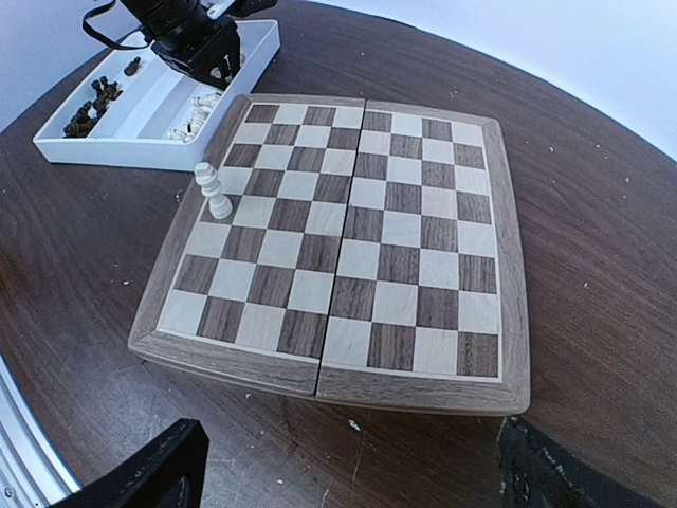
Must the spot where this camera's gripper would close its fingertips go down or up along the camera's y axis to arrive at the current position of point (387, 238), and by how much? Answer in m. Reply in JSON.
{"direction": "up", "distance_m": 0.064}

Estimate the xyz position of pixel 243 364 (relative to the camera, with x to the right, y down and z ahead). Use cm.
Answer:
(-6.5, 7.4, 22.0)

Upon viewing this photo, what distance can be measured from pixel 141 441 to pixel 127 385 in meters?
0.046

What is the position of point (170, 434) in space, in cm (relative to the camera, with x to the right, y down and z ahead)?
(-4.5, 4.8, 7.8)

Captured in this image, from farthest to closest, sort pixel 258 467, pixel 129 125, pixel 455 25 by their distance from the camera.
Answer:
pixel 455 25 > pixel 129 125 > pixel 258 467

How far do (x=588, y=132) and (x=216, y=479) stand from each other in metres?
0.547

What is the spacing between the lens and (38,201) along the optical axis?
32.6 centimetres

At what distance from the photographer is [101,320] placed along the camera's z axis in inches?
10.10

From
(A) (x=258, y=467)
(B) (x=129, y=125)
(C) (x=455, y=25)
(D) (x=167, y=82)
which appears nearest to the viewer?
(A) (x=258, y=467)

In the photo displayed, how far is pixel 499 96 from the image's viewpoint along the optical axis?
0.406 m

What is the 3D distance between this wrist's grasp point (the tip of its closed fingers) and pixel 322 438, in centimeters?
14.6

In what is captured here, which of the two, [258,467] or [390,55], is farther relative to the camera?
[390,55]

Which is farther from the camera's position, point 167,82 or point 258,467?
point 167,82

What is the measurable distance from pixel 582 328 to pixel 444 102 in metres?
0.292

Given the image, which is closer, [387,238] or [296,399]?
[296,399]

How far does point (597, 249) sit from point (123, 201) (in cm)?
47.8

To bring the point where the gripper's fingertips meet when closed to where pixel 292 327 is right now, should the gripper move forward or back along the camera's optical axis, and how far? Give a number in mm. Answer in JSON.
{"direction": "forward", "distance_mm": 140}

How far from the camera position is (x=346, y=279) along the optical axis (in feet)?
0.820

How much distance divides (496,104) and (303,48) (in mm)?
280

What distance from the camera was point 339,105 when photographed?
0.347 meters

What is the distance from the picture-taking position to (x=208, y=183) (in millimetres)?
241

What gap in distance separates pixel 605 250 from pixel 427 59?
33.9 cm

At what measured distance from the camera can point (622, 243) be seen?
29.4 centimetres

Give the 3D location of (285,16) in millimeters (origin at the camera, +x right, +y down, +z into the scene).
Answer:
(-101, -406, 526)

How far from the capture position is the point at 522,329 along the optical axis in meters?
0.230

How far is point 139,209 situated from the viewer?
315 millimetres

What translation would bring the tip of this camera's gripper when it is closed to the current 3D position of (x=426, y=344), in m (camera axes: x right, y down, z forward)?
(0.053, 0.007, 0.134)
